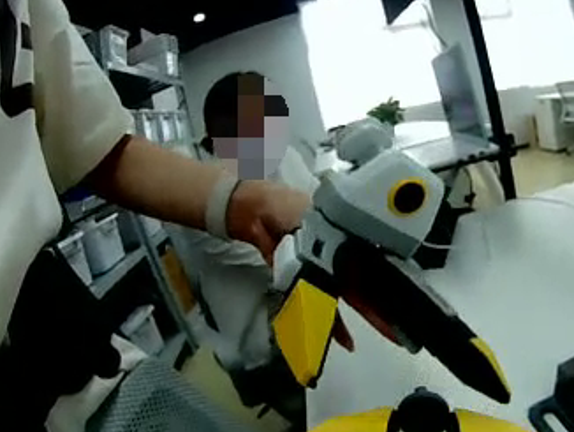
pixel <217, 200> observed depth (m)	0.35
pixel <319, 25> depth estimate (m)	4.03
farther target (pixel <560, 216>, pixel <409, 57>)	pixel <409, 57>
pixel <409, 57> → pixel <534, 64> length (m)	1.68
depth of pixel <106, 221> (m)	1.80
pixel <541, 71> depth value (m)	3.69
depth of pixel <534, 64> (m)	3.69
